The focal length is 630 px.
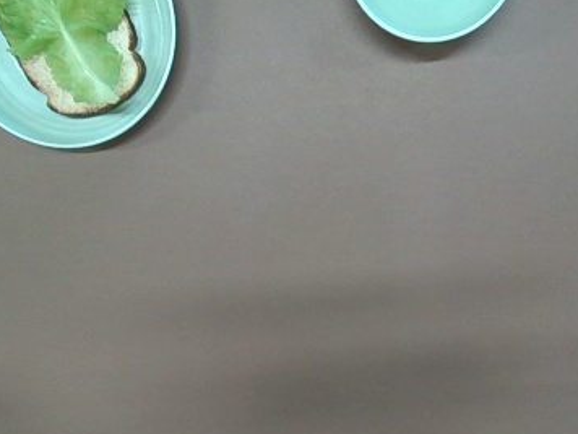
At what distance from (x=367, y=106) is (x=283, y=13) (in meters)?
0.11

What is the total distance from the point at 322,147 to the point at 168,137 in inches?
5.44

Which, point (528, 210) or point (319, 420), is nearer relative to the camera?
point (528, 210)

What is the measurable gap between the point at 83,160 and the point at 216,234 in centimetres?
13.7

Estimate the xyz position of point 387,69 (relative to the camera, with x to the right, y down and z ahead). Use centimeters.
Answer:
(8.5, -12.6, 55.3)

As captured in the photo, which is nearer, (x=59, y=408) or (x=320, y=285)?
(x=320, y=285)

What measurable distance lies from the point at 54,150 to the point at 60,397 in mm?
238

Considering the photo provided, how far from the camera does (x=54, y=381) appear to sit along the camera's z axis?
61.8 cm

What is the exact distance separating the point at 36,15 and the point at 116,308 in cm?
26.0

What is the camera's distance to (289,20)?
558 mm

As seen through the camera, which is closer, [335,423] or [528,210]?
[528,210]

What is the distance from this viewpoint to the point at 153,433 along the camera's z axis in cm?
61.2

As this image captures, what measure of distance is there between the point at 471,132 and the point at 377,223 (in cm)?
11.4

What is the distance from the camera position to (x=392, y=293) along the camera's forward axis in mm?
572

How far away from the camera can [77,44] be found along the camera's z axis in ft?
1.77

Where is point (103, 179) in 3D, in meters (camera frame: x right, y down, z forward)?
(-0.168, -0.033, 0.592)

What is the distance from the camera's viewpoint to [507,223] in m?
0.55

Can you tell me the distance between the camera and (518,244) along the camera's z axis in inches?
21.82

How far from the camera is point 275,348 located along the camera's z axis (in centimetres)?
58.9

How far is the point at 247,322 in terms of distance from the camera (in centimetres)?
59.0

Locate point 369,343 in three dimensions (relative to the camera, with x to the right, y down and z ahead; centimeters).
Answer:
(7.6, 11.9, 57.9)
